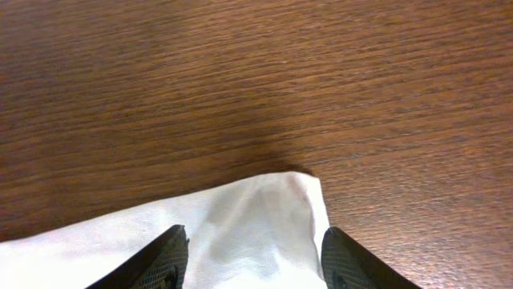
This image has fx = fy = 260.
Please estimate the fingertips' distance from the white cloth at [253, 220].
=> 0.018 metres
